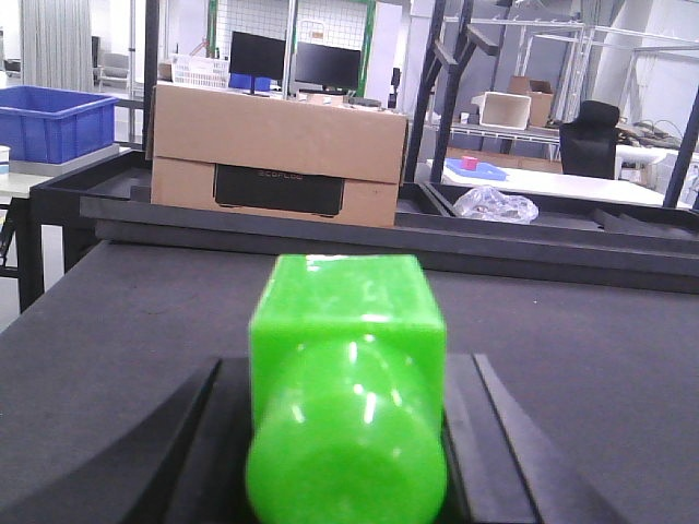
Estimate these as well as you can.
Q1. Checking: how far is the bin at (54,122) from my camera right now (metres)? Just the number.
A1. 1.409

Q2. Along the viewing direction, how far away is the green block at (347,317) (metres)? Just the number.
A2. 0.090

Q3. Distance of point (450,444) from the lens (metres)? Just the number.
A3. 0.086

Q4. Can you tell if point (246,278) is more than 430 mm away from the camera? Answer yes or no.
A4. Yes

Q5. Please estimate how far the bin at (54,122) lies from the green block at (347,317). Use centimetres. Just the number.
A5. 154.0

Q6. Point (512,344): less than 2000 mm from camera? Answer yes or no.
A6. Yes

